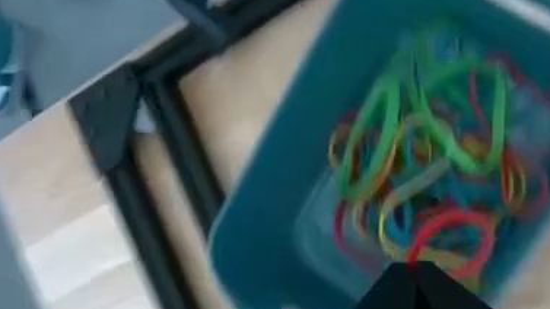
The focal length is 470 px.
> Depth reading at the point at (69,300)? No need to be exact. Answer in a sentence.
The point at (69,300) lies at roughly 385 millimetres from the camera.
> Depth reading at the black frame rail at (150,235)? No need to be exact. Answer in a sentence.
The black frame rail at (150,235) lies at roughly 344 millimetres from the camera.
> Depth reading at the bin at (251,249)? No need to be exact. Answer in a sentence.
The bin at (251,249) lies at roughly 276 millimetres from the camera.
> Depth reading at the point at (15,287)? No need to be exact. Answer in a sentence.
The point at (15,287) lies at roughly 1433 millimetres from the camera.
> Depth reading at the point at (85,89)? No need to be exact. Answer in a sentence.
The point at (85,89) lies at roughly 358 millimetres from the camera.
> Depth reading at the point at (451,203)? No need to be exact. Answer in a sentence.
The point at (451,203) lies at roughly 251 millimetres from the camera.
> At what distance from the camera does the point at (521,57) appear? No need to be exact. Answer in a sentence.
The point at (521,57) appears at a camera distance of 253 millimetres.
> I want to know how far the point at (508,56) is from the camera. No need to be exact. Answer in a sentence.
The camera depth at the point at (508,56) is 259 millimetres.
